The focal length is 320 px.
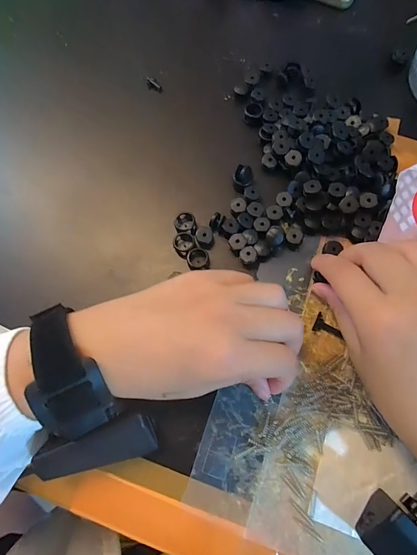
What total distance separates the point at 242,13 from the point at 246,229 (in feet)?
0.817

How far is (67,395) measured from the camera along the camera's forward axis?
0.529 ft

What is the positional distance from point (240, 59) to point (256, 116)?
0.242 ft

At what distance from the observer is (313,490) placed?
206 mm

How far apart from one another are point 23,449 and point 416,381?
228 mm

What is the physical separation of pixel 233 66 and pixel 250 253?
191mm

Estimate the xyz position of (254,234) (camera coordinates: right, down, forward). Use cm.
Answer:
(3.6, -3.4, 24.9)

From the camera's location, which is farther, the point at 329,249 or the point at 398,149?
the point at 398,149

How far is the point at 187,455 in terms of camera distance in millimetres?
217

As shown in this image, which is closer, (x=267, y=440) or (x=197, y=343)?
(x=197, y=343)

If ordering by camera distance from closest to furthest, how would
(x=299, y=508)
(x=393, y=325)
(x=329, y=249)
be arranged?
(x=393, y=325), (x=299, y=508), (x=329, y=249)

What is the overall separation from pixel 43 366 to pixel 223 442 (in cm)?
12.9

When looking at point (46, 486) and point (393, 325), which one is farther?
point (46, 486)

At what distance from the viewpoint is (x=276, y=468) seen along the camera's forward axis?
210 millimetres

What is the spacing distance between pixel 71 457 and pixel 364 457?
187 mm

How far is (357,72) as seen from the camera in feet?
0.981

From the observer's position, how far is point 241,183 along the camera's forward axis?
0.848 feet

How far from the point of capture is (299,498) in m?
0.205

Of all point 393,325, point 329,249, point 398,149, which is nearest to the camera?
point 393,325

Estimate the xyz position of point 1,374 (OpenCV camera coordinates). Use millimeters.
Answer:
(-112, 52, 171)

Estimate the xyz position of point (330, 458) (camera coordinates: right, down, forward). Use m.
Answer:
(0.081, 0.121, 0.211)

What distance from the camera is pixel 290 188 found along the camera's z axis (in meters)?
0.257

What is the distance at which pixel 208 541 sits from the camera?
0.199 m
